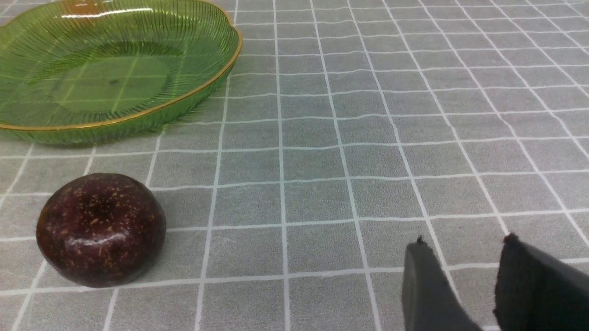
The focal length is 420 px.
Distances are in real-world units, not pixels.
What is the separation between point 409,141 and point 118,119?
231 mm

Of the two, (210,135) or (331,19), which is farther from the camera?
(331,19)

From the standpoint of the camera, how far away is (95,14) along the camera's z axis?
0.456 m

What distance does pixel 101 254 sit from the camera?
220mm

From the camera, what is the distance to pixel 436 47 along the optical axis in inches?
18.57

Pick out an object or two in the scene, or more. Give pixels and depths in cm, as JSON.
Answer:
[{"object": "maroon fruit", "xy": [101, 227], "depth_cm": 22.2}]

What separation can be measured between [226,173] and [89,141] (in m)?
0.111

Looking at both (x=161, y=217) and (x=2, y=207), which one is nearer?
(x=161, y=217)

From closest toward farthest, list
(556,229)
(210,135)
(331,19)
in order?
1. (556,229)
2. (210,135)
3. (331,19)

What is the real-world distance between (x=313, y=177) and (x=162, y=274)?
0.127 m

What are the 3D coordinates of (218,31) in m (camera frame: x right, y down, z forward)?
(-0.087, -0.145, 0.431)

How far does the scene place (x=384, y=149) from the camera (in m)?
0.345

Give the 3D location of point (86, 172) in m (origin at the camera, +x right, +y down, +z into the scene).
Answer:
(-0.165, 0.000, 0.320)

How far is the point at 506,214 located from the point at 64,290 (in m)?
0.290

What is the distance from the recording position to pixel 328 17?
1.726 ft

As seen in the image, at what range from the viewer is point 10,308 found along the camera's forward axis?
0.239 metres

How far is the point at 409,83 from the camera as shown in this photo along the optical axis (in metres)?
0.418

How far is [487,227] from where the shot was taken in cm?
28.5
